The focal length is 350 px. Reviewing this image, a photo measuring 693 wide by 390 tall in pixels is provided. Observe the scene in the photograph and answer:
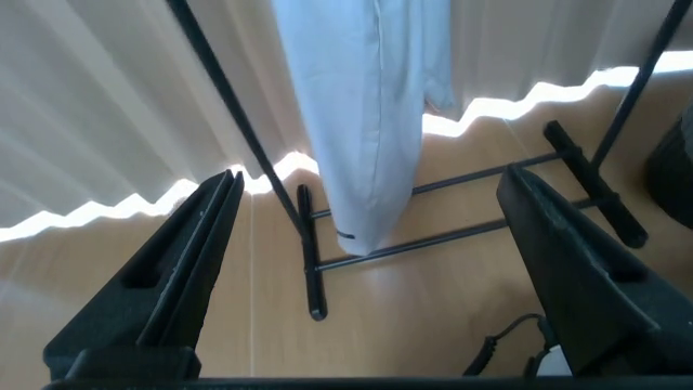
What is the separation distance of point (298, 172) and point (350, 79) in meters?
0.771

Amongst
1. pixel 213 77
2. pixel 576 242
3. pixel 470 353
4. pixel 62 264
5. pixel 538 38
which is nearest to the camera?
pixel 576 242

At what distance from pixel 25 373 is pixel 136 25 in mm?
946

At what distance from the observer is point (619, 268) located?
11.2 cm

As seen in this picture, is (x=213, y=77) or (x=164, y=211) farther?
(x=164, y=211)

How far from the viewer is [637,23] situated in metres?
0.928

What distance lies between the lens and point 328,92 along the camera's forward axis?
0.372 meters

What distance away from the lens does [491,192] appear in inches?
36.63

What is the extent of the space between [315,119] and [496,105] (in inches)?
33.97

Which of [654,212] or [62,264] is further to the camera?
[62,264]

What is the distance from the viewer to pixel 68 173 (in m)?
1.071

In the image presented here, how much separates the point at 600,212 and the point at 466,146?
0.373 m

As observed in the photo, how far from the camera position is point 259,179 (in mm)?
1120

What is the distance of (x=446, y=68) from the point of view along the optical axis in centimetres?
65.5

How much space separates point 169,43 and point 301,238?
0.564m

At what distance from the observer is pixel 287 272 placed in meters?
0.913

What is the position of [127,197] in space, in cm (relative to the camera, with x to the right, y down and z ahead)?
(-71.3, 1.5, 118.9)

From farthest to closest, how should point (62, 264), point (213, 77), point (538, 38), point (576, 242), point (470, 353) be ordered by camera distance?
point (62, 264)
point (538, 38)
point (470, 353)
point (213, 77)
point (576, 242)

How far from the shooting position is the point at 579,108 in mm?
1029

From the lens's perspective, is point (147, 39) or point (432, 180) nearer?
point (147, 39)

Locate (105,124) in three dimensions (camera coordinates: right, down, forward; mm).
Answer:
(-632, -187, 956)

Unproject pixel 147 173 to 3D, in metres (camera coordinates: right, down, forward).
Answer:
(-0.605, -0.062, 1.118)

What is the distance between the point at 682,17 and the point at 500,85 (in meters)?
0.478
